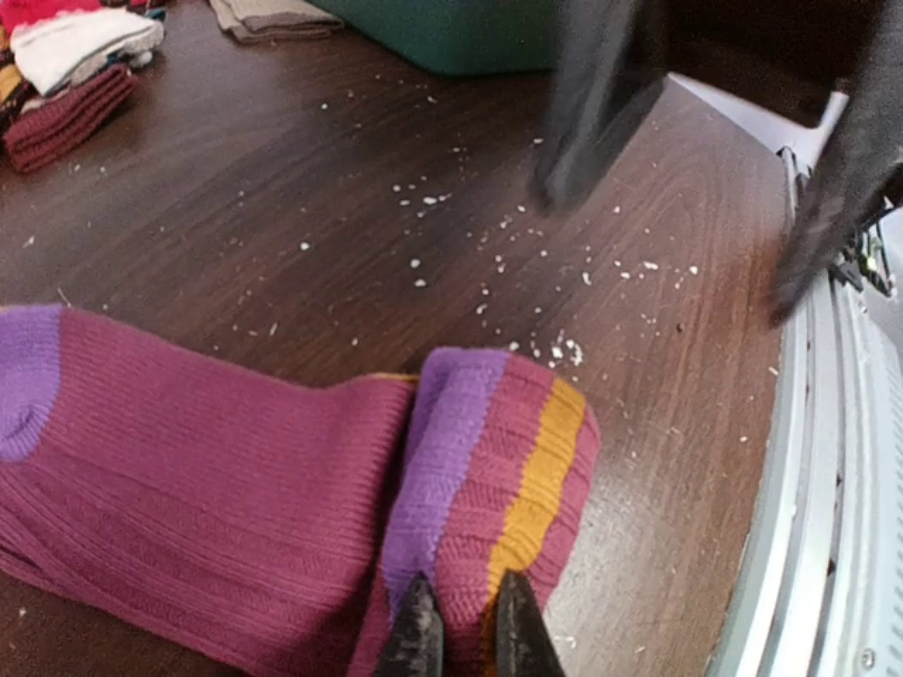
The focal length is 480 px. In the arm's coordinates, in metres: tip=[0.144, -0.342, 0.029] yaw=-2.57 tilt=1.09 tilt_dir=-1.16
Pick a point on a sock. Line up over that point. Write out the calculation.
Sock: at (502, 440)
Where the gripper would land: (468, 594)
Error right in the picture: about 0.001 m
Error up in the picture: about 0.029 m
Picture right, in the arm's axes = (cos(yaw), sin(yaw)) = (cos(-2.57), sin(-2.57)) = (-0.841, -0.541)
Picture up, in the arm's axes = (-sin(yaw), cos(yaw)) = (0.541, -0.841)
Move = error right * picture right + error up * picture up = 0.001 * (-0.841, -0.541) + 0.029 * (0.541, -0.841) = (0.015, -0.025) m
New position = tip + move = (0.144, -0.342) + (0.015, -0.025) = (0.159, -0.367) m
Length of the move = sqrt(0.015^2 + (-0.025)^2) = 0.029 m
Already lined up (within 0.02 m)? 0.029 >= 0.02, so no
